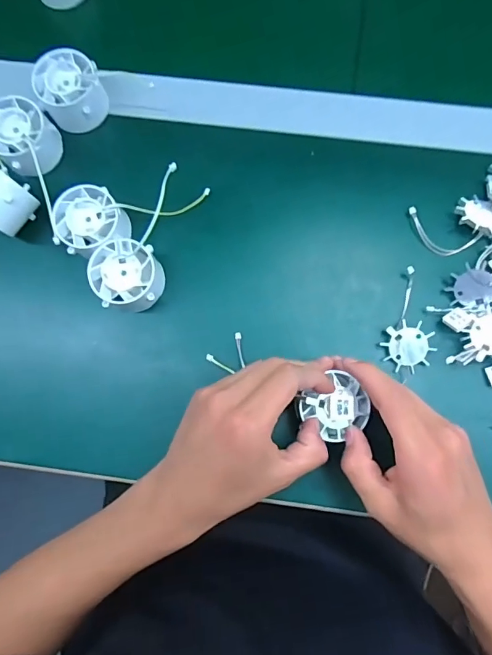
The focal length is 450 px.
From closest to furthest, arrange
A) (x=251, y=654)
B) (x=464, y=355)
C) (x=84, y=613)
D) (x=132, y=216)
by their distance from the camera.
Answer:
1. (x=251, y=654)
2. (x=84, y=613)
3. (x=464, y=355)
4. (x=132, y=216)

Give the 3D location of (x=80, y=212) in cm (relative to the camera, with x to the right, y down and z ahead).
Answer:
(-12.6, -8.8, 34.4)

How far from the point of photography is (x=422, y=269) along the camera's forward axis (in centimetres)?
35.9

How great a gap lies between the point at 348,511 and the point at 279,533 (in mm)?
65

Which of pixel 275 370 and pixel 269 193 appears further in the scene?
pixel 269 193

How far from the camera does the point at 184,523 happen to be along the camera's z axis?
297mm

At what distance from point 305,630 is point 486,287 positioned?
0.878ft

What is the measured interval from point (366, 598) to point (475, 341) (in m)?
0.195

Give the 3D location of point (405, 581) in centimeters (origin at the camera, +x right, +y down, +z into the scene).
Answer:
(11.3, 18.0, 31.9)

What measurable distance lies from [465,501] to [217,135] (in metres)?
0.333

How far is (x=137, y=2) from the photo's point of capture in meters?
0.778

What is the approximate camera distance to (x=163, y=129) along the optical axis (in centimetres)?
38.5

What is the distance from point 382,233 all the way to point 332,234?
0.138 feet

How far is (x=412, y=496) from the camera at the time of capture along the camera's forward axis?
265 millimetres

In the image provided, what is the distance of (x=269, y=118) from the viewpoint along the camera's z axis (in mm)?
393

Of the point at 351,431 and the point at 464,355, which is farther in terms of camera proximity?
the point at 464,355

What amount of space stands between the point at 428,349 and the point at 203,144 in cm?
25.2

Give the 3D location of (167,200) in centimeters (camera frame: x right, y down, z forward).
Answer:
(-6.7, -10.9, 38.4)

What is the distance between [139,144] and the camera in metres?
0.386

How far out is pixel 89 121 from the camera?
0.368 meters

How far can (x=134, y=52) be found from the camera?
2.670 ft

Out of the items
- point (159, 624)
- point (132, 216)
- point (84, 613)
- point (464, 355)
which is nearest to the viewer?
point (159, 624)

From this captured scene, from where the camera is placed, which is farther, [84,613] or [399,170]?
[399,170]
